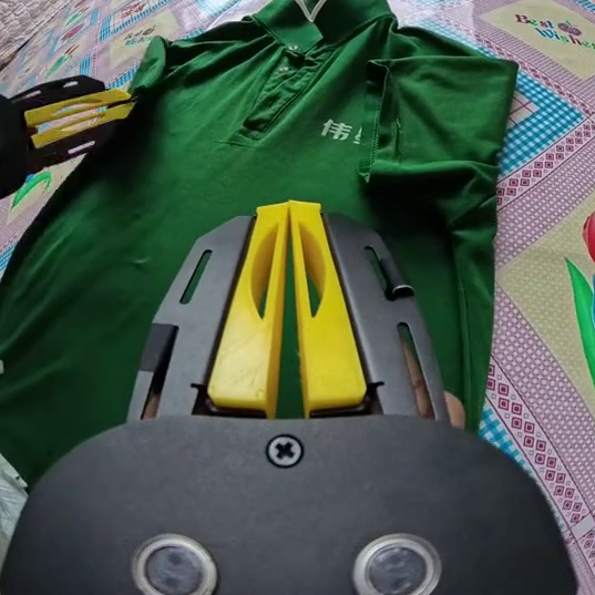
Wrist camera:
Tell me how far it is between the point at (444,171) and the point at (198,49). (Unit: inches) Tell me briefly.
Approximately 14.8 inches.
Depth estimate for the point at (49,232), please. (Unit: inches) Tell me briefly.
I'd estimate 12.8 inches.
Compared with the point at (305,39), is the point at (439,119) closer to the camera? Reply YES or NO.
YES
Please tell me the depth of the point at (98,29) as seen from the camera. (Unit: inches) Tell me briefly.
Maybe 20.9 inches.
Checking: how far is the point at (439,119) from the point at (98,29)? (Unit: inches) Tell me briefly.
Approximately 36.8 inches.
